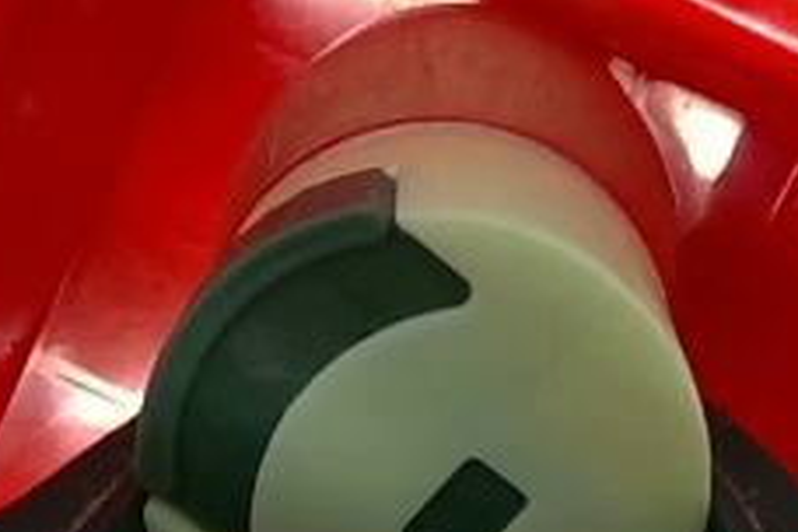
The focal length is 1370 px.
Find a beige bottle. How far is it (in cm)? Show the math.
Pixel: (428, 505)
Opposite edges: (140, 448), (702, 411)
Apparent size = sqrt((702 - 140)^2 + (448 - 411)^2) = 563 px
Physical size: about 4.4 cm
Depth = focal length * physical size / apparent size = 1370 * 4.4 / 563 = 10.7 cm
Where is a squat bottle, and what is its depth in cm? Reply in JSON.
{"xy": [456, 85], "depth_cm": 13.7}
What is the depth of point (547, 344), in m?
0.105
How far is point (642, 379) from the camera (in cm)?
10.6
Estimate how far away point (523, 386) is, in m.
0.105
